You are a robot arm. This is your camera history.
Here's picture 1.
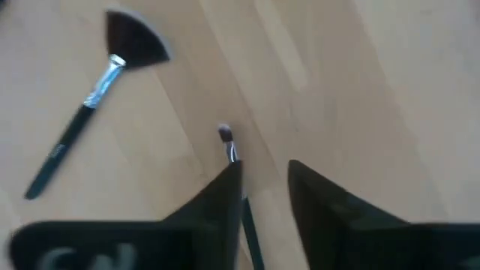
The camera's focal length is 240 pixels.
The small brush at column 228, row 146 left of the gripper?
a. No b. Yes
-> b. Yes
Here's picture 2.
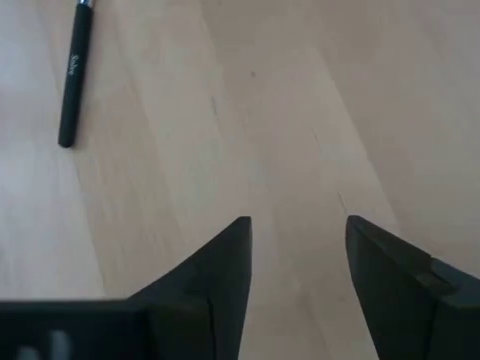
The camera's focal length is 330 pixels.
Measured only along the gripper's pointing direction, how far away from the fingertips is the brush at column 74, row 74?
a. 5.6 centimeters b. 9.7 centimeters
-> b. 9.7 centimeters
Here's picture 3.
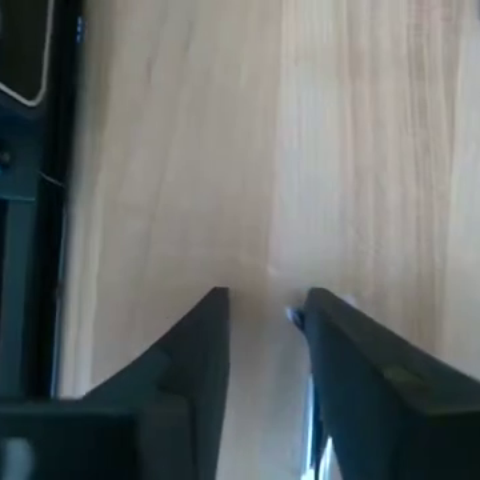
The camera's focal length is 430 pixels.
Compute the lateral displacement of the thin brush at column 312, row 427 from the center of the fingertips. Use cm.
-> 0.9 centimeters right.
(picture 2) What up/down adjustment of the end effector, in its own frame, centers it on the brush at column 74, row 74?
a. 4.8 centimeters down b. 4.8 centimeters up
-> b. 4.8 centimeters up
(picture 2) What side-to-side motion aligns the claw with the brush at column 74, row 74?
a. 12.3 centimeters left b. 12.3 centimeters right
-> a. 12.3 centimeters left
